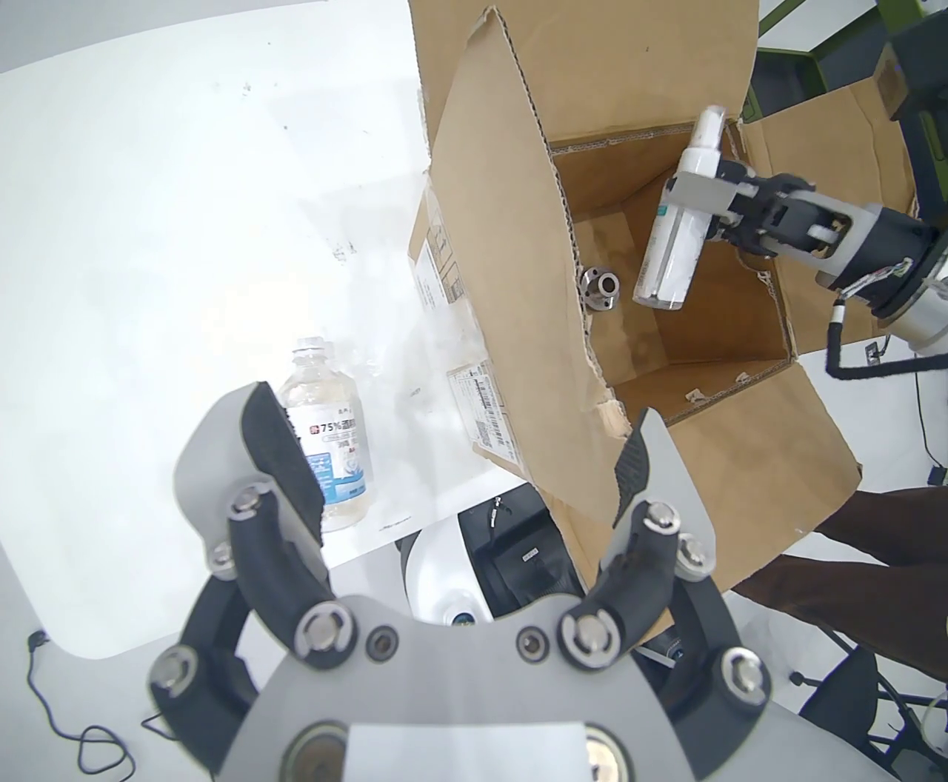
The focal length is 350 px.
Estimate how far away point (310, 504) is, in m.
0.100
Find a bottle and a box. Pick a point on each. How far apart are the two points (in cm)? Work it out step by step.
Bottle: pixel (317, 398), depth ≈ 32.0 cm
Box: pixel (521, 207), depth ≈ 14.3 cm
Gap in the image plane ≈ 17.5 cm
Depth gap = 32.0 - 14.3 = 17.7 cm
Straight-line distance = √(gap in the image plane² + depth gap²) = √(17.5² + 17.7²) = 24.9 cm
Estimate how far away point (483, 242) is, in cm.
18.4
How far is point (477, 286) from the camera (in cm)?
21.2
